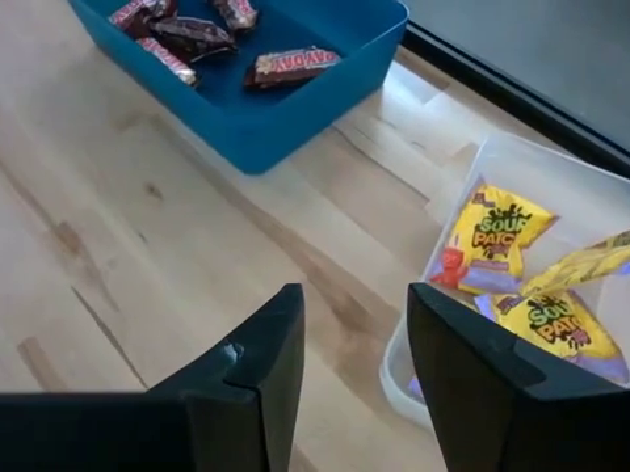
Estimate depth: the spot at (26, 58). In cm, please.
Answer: 40.2
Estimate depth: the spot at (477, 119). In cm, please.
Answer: 37.1
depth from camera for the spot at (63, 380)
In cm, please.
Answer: 25.8
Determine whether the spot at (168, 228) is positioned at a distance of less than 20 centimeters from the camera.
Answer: no
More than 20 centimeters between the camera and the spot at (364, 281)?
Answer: yes
